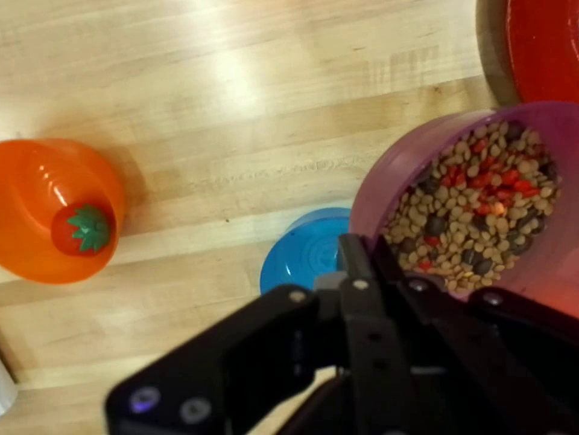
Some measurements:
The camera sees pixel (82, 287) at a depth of 16.1 inches.
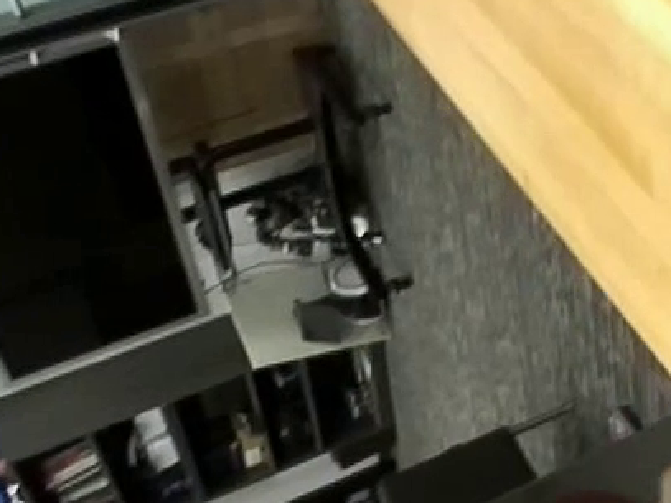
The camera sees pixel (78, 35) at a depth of 145.6 inches.
